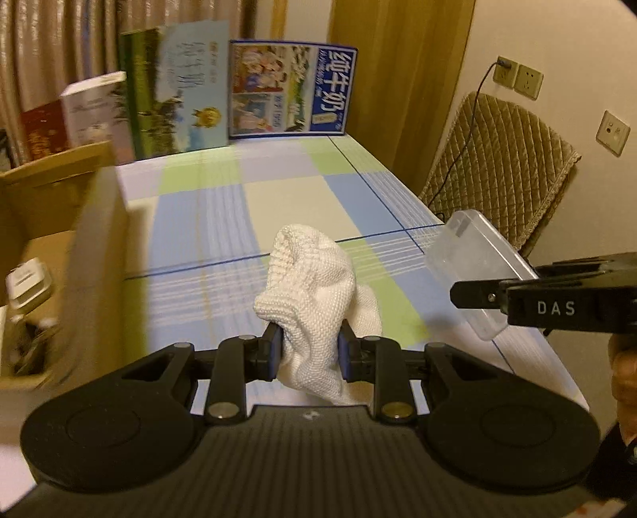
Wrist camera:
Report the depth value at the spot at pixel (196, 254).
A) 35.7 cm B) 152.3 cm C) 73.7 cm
A
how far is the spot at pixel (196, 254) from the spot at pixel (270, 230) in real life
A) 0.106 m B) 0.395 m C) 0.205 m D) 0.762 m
A
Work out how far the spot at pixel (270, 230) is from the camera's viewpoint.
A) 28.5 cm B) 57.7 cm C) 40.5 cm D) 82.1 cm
C
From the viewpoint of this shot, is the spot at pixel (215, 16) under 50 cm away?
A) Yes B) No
B
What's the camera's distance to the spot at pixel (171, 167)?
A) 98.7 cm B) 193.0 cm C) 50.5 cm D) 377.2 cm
C
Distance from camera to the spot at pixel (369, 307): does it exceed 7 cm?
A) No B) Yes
B
